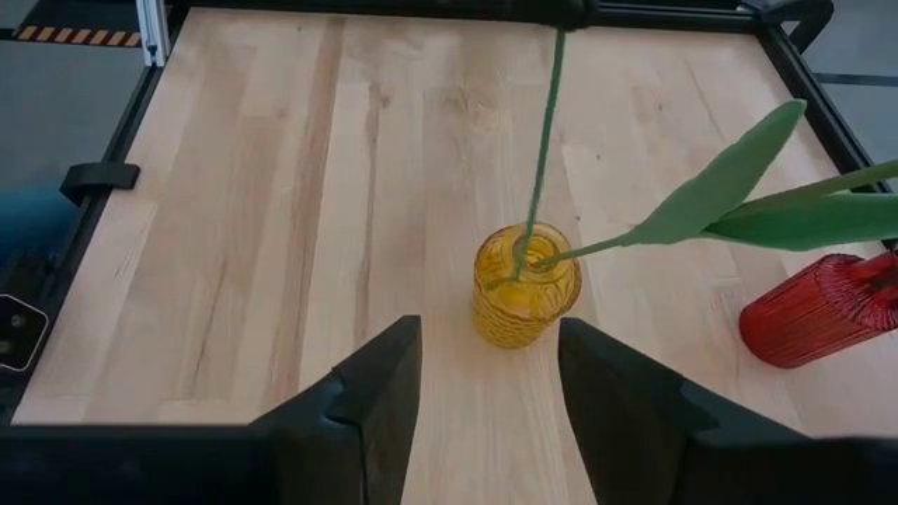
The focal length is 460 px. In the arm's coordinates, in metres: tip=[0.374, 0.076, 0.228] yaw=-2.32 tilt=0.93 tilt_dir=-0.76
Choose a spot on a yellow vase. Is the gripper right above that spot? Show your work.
Yellow vase: at (519, 306)
Going straight down, the gripper lands at: (462, 470)
Error right in the image ≈ 0.032 m
Error up in the image ≈ 0.079 m
Image right, in the arm's axes = (cos(yaw), sin(yaw)) = (cos(-2.32), sin(-2.32)) = (-0.681, -0.732)
Image up, in the arm's axes = (-sin(yaw), cos(yaw)) = (0.732, -0.681)
Move = error right × image right + error up × image up = 0.032 × (-0.681, -0.732) + 0.079 × (0.732, -0.681) = (0.036, -0.077) m
Goal = tip + move = (0.374, 0.076) + (0.036, -0.077) = (0.410, -0.001) m
Length of the move = √(0.036² + (-0.077)²) = 0.085 m
Lined up (within 0.02 m)? 0.085 ≥ 0.02, so no
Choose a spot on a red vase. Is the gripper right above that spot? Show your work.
Red vase: at (831, 307)
Going straight down, the gripper lands at: (462, 470)
Error right in the image ≈ 0.244 m
Error up in the image ≈ 0.089 m
Image right, in the arm's axes = (cos(yaw), sin(yaw)) = (cos(-2.32), sin(-2.32)) = (-0.681, -0.732)
Image up, in the arm's axes = (-sin(yaw), cos(yaw)) = (0.732, -0.681)
Move = error right × image right + error up × image up = 0.244 × (-0.681, -0.732) + 0.089 × (0.732, -0.681) = (-0.101, -0.239) m
Goal = tip + move = (0.374, 0.076) + (-0.101, -0.239) = (0.273, -0.163) m
Length of the move = √((-0.101)² + (-0.239)²) = 0.259 m
Lined up (within 0.02 m)? 0.259 ≥ 0.02, so no
